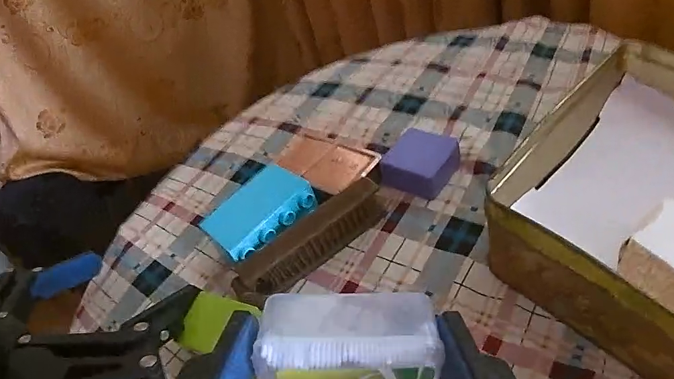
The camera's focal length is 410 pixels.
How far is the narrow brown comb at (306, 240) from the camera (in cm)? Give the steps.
Real size ≈ 2.8 cm
Edges: (294, 223), (323, 263)
Size in the image = √((323 - 294)² + (263 - 223)²) = 49 px
Depth = focal length · real size / size in the image = 410 · 2.8 / 49 = 23.4 cm
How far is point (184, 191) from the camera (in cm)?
31.0
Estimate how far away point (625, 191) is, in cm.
20.0
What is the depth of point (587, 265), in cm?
13.5
